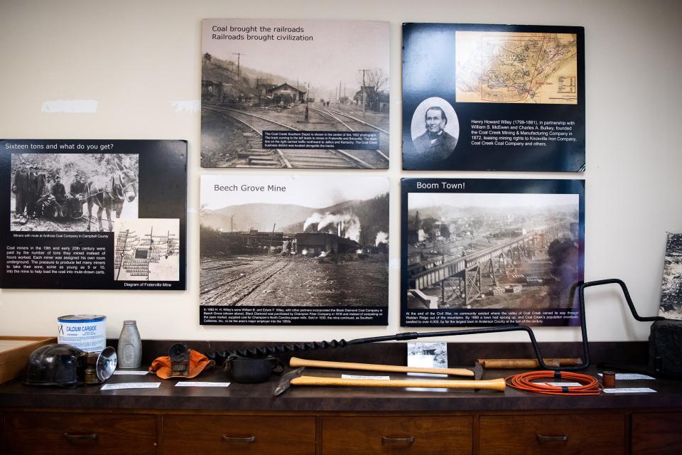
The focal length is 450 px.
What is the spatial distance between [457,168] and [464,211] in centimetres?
24

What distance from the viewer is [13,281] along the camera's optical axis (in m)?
2.46

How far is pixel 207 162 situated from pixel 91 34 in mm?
967

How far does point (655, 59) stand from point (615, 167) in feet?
2.15

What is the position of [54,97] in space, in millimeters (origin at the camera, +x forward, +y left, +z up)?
(2484, 1591, 720)

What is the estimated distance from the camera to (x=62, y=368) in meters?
2.04

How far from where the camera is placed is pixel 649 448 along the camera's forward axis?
2.03m

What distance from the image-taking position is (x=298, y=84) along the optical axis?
2469mm

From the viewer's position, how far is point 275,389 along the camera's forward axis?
2016 mm

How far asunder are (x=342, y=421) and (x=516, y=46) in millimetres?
2163

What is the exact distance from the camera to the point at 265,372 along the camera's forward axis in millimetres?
2164

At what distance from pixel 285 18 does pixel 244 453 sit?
221cm

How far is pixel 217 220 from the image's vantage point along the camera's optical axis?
2.46 m

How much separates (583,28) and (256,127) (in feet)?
6.25

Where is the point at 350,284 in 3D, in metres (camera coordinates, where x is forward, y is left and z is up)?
(2.45, -0.05, -0.31)

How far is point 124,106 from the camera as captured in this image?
248 cm

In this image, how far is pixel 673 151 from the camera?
8.31 feet

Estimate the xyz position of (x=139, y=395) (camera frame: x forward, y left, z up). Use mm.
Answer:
(1951, 878, -733)
